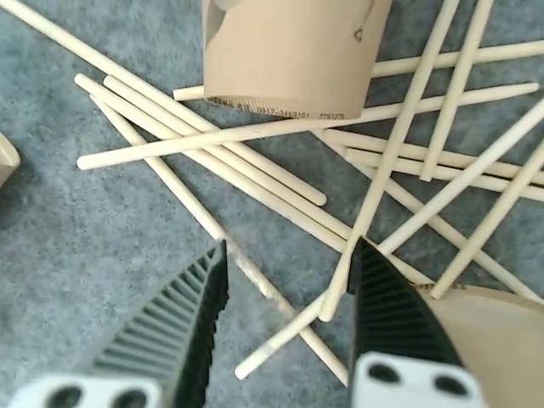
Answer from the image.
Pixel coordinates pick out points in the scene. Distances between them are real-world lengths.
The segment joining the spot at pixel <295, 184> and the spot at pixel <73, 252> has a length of 9 cm.
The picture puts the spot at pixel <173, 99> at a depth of 15 cm.
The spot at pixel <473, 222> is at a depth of 16 cm.
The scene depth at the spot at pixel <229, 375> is 17 cm.
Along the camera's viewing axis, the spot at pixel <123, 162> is 15 cm out.
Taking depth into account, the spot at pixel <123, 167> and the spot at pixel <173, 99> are 3 cm apart.
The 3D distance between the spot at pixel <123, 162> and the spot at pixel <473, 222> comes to 14 cm.
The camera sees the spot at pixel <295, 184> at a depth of 15 cm.
